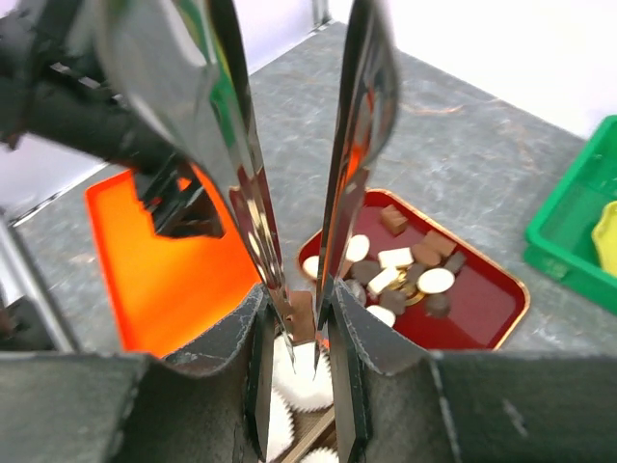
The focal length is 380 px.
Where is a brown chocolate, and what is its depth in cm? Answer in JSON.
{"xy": [390, 217], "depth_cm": 49.1}
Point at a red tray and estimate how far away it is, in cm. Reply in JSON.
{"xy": [489, 299], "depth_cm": 43.5}
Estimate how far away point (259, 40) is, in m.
0.759
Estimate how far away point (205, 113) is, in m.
0.065
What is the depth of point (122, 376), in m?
0.033
